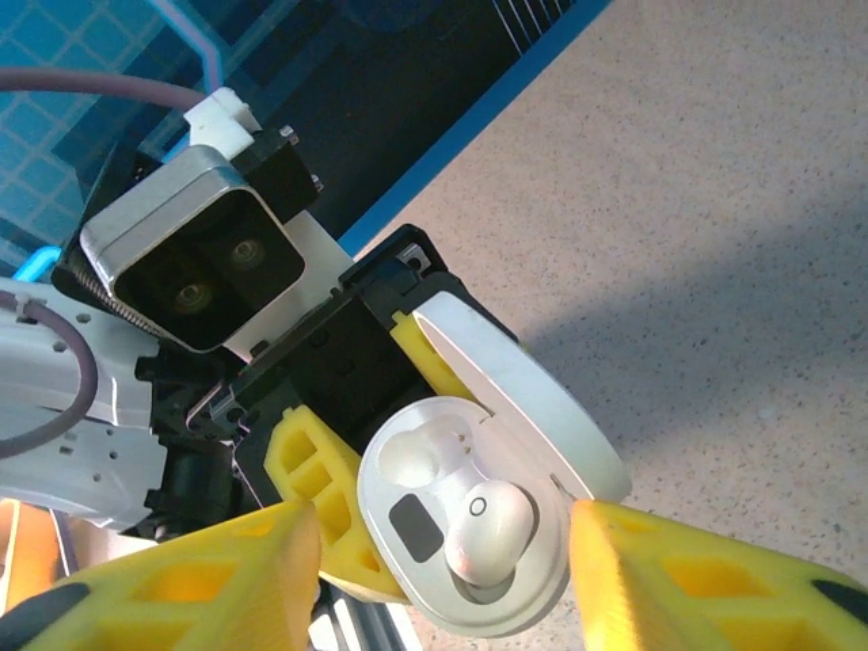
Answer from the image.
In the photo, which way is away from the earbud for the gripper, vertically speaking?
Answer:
Up
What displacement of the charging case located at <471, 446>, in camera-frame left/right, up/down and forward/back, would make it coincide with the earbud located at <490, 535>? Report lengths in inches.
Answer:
0.1in right / 0.5in down / 0.8in back
